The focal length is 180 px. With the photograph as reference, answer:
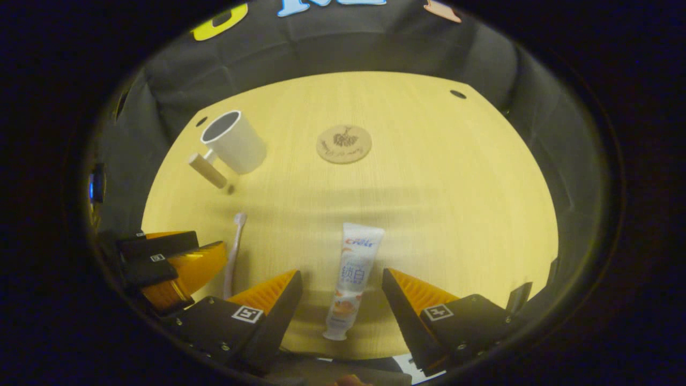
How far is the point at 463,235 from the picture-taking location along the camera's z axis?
0.17 metres

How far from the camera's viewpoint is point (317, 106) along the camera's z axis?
293 millimetres

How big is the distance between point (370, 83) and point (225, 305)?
493 millimetres

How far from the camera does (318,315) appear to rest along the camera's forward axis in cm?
14.9

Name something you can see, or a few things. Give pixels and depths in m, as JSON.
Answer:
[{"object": "cup", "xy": [236, 140], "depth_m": 0.179}, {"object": "white toothpaste tube", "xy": [351, 276], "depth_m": 0.158}, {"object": "desktop", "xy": [455, 187], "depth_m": 0.200}]

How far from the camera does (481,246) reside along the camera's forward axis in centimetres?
16.2

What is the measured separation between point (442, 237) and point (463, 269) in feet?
0.19

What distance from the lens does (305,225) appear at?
0.20 m

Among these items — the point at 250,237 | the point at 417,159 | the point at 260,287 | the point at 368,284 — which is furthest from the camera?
the point at 417,159

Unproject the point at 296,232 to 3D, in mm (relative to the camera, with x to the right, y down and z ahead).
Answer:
(-55, 47, 193)

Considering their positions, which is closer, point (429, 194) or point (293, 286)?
point (293, 286)

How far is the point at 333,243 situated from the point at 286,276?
70 mm

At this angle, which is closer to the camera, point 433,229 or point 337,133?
point 433,229

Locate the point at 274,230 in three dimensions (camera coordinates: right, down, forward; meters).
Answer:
(-0.086, 0.046, 0.196)

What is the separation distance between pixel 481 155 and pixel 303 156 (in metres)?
0.30

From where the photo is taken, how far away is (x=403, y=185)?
0.21 metres

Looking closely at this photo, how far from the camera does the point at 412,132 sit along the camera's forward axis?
0.25 metres

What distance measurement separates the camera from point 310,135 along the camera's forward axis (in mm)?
256
